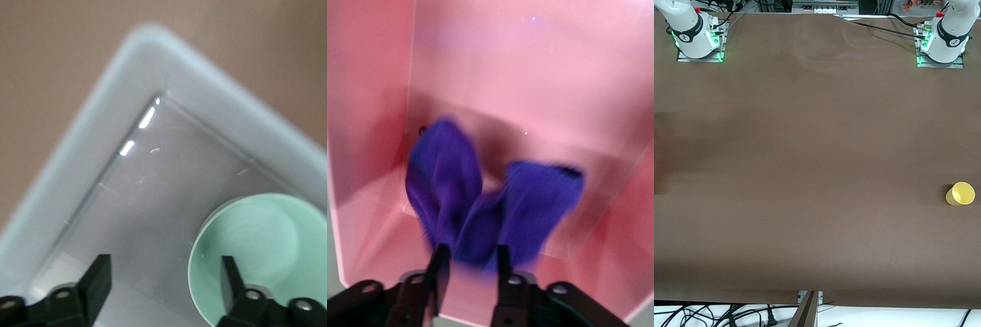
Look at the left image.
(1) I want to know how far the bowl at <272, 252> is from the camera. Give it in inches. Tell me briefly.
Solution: Approximately 9.8in.
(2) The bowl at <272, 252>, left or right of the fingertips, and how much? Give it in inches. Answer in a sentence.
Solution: It's 3.8in to the right.
